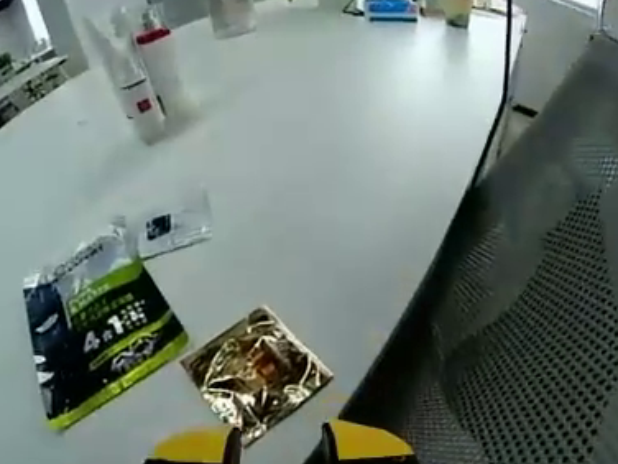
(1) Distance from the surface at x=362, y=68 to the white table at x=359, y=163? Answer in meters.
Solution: 0.28 meters
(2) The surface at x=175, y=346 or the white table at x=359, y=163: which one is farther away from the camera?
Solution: The white table at x=359, y=163, I'd say.
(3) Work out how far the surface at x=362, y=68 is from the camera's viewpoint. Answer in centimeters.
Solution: About 50 centimeters.
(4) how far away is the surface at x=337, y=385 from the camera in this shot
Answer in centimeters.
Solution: I'd estimate 17 centimeters.
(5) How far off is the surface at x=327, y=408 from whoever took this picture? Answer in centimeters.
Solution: Its depth is about 16 centimeters.
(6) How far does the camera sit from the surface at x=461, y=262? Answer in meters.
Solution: 0.23 meters.
